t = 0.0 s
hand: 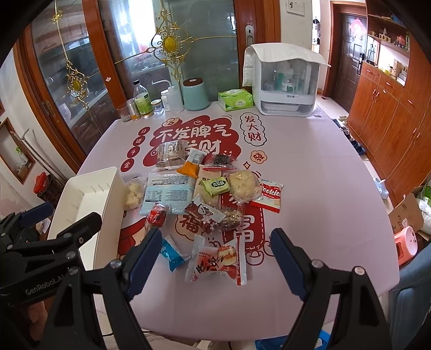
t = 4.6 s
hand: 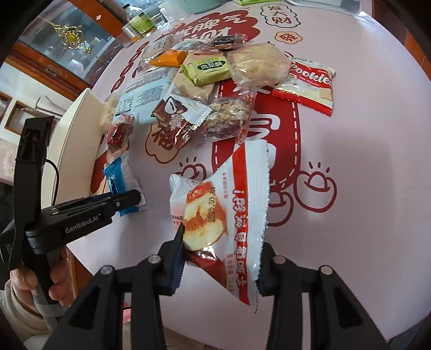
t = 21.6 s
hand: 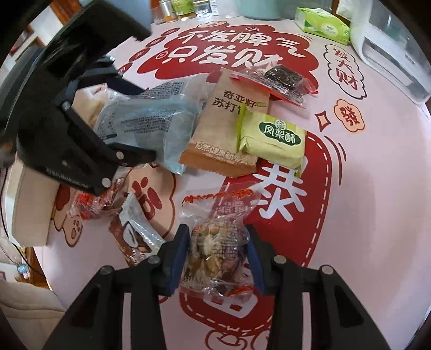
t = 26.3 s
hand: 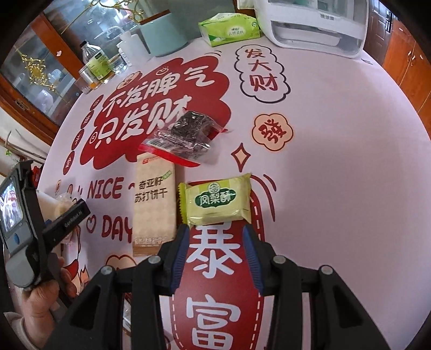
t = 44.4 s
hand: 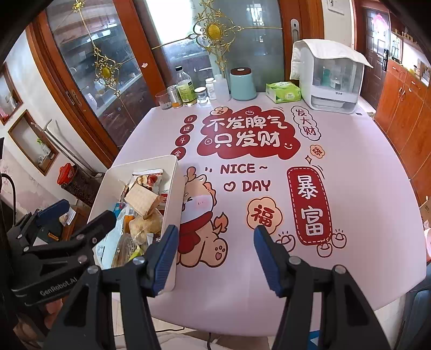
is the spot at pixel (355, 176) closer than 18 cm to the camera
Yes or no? No.
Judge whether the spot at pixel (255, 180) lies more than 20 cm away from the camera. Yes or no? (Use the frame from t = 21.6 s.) No.
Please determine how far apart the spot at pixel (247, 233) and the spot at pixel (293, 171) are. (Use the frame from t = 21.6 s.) 7.4 cm.
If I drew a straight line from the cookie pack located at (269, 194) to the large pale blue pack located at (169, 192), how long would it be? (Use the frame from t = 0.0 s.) 24.5 cm.
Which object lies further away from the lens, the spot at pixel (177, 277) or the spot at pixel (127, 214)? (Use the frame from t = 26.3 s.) The spot at pixel (127, 214).
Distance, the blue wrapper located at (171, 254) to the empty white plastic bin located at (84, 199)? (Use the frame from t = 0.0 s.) 41.2 cm.
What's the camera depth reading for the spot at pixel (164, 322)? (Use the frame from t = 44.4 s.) 24.4 cm.
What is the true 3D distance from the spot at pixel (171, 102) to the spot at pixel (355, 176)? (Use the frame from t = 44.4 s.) 81.1 cm.
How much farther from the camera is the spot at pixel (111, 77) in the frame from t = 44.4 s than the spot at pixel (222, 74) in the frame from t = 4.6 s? 48.7 cm.
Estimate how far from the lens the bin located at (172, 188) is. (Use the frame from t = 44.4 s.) 34.1 cm.
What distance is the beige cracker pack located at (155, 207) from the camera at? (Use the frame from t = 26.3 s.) 16.3 cm.
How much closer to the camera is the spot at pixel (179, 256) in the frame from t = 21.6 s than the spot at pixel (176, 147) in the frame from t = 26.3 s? 8.7 cm.
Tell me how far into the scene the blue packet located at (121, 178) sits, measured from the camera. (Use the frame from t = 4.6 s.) 17.8 cm.
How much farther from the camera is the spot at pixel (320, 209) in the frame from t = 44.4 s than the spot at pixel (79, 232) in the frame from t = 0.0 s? 23.6 cm.
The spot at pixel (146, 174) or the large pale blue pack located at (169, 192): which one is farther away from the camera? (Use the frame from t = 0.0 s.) The spot at pixel (146, 174).
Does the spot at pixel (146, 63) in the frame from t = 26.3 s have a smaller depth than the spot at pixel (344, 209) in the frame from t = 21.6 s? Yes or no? No.
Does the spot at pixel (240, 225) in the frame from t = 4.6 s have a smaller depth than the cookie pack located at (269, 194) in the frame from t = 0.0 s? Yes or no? Yes.
